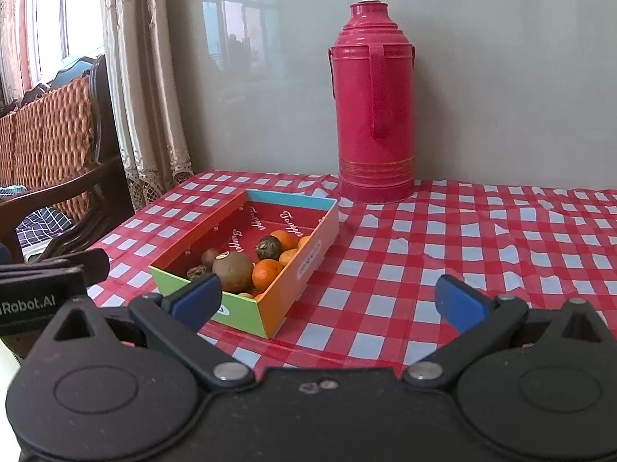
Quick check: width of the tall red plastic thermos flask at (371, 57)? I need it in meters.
~0.139 m
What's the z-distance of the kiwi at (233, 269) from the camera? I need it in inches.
~15.2 in
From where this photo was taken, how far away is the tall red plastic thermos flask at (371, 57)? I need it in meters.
~0.466 m
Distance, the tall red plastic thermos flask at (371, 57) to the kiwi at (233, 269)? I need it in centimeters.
~36.0 cm
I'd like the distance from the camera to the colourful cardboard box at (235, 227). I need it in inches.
~21.0 in
